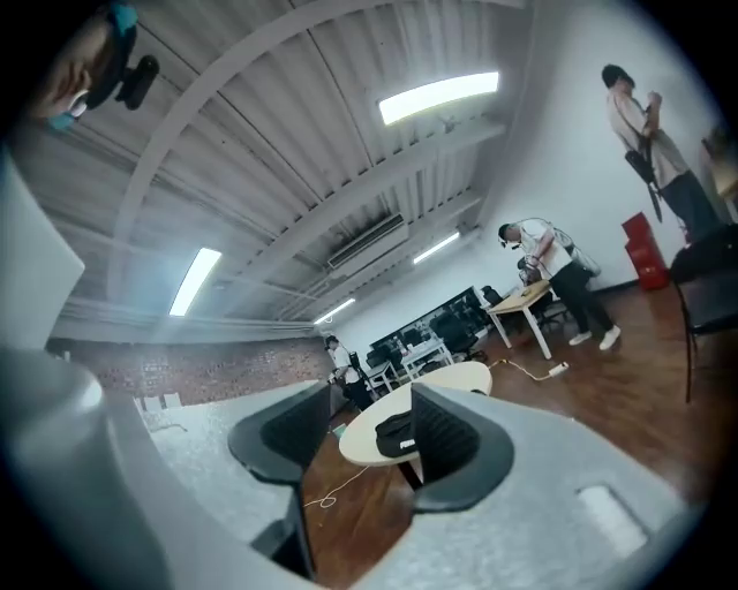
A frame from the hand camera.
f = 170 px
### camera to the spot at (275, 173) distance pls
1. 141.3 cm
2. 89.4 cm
1. 141.3 cm

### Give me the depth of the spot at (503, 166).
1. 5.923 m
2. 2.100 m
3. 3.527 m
2. 2.100 m

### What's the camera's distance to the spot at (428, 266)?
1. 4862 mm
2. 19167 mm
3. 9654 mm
1. 4862 mm

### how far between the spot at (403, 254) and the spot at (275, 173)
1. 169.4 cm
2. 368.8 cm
2. 368.8 cm

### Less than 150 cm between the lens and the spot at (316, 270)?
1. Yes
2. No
2. No

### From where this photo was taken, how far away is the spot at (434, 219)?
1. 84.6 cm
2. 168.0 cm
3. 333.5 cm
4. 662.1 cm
3. 333.5 cm

